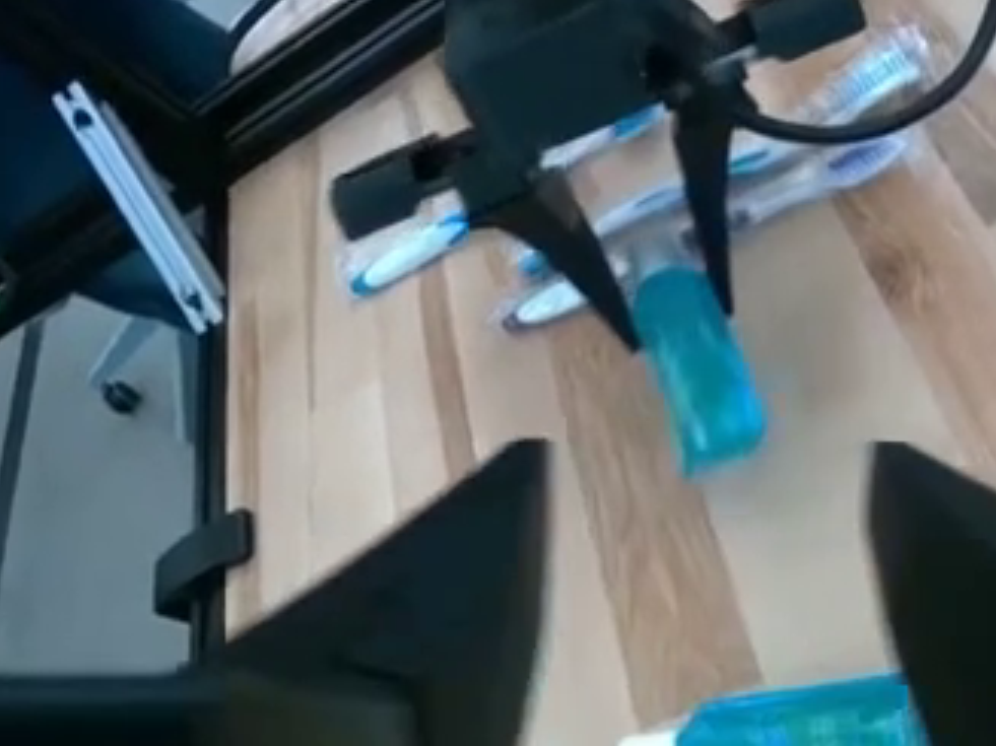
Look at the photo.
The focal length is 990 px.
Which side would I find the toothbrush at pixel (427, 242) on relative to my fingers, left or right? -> Left.
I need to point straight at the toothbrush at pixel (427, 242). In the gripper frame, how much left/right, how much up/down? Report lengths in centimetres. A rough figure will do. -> 10 cm to the left; 8 cm down.
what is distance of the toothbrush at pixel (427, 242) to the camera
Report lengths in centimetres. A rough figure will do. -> Roughly 49 cm.
